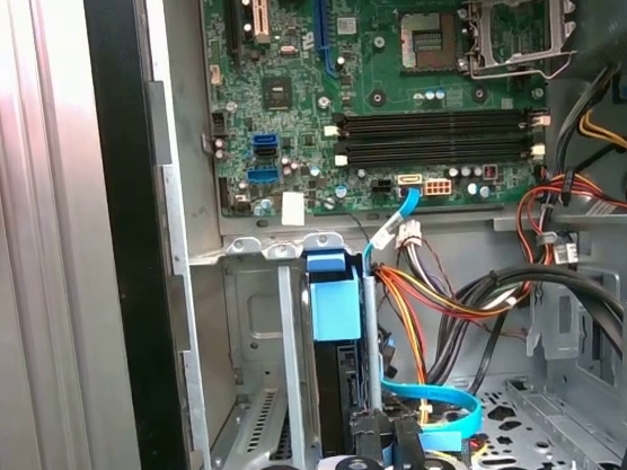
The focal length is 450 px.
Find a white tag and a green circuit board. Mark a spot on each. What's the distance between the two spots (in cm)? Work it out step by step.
White tag: pixel (293, 200), depth ≈ 28.1 cm
Green circuit board: pixel (402, 47), depth ≈ 31.9 cm
Gap in the image plane ≈ 13.7 cm
Depth gap = 31.9 - 28.1 = 3.8 cm
Distance = √(gap in the image plane² + depth gap²) = √(13.7² + 3.8²) = 14.2 cm
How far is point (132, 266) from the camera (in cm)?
17.5
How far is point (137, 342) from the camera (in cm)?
17.8
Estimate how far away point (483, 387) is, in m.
0.363
